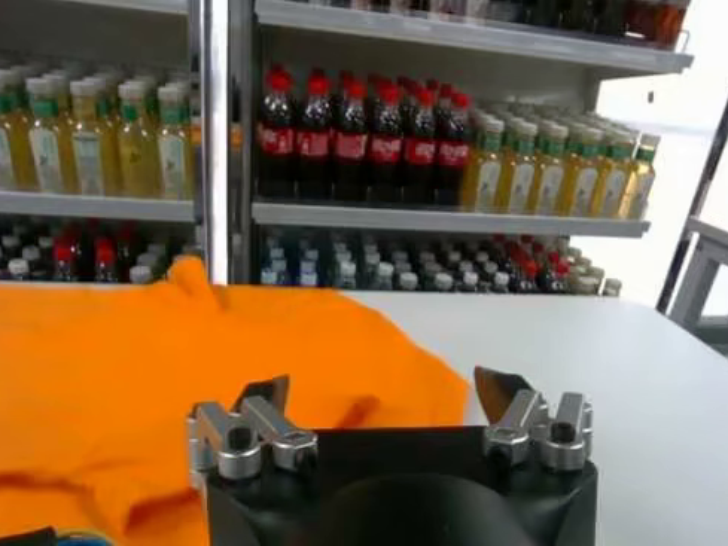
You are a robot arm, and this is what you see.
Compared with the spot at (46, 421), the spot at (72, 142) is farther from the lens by 601 mm.
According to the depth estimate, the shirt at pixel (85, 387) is 319 mm from the camera.
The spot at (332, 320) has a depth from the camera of 423 mm.
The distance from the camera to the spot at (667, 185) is 1667 mm.
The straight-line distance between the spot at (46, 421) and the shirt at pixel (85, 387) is 34 mm.
